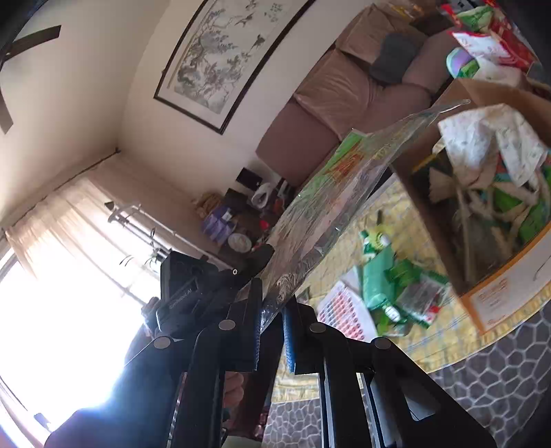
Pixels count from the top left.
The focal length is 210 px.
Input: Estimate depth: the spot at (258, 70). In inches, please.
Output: It's about 58.3in away.
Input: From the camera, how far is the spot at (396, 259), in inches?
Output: Approximately 15.1in.
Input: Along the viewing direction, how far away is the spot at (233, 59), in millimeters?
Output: I'd estimate 1449mm.
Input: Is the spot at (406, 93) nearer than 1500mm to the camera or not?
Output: Yes.
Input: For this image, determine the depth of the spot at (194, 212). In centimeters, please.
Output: About 225.5cm.
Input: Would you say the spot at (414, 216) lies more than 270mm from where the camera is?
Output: Yes.
